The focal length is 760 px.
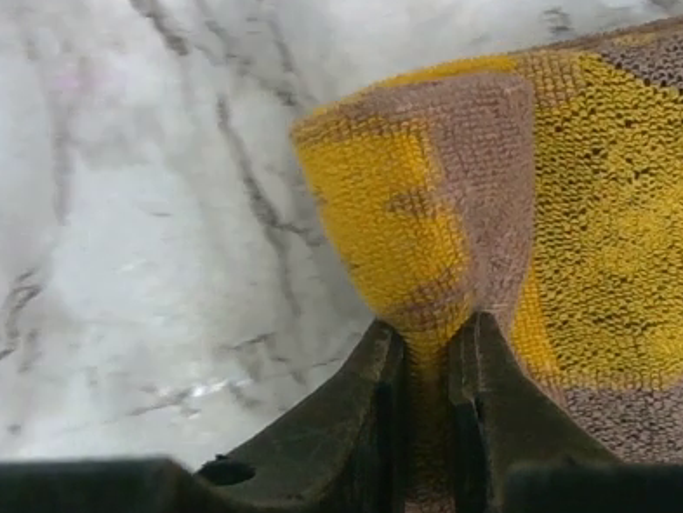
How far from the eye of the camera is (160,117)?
0.513 ft

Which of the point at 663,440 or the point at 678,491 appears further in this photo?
the point at 663,440

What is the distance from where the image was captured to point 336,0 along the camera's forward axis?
0.15 meters

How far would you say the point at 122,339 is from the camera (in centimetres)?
16.7

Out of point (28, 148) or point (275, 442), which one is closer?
point (275, 442)

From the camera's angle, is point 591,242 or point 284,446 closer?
point 284,446

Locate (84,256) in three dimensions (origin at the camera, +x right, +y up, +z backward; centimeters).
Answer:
(-5.1, 0.0, -16.3)

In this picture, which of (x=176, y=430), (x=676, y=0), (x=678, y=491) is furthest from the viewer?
(x=176, y=430)

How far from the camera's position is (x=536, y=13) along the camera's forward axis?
0.497 ft

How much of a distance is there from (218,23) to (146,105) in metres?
0.02

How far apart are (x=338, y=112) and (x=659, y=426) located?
9.9 centimetres

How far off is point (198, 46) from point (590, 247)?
0.09m

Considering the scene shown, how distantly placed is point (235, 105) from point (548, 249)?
0.07 m

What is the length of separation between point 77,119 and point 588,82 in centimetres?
10.1

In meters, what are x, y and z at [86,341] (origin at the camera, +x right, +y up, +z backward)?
(-0.052, -0.017, -0.167)

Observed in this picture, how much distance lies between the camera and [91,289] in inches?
6.48

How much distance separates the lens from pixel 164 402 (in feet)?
0.56

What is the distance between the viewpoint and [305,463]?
0.256ft

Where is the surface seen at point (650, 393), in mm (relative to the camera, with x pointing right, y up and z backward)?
(68, -31, -158)

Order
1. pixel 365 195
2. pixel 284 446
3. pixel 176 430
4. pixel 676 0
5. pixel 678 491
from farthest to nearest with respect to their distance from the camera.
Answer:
pixel 176 430, pixel 676 0, pixel 365 195, pixel 284 446, pixel 678 491

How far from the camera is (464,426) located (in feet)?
0.29

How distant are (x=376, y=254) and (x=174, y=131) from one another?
0.171 ft

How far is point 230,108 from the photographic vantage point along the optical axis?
6.14 inches
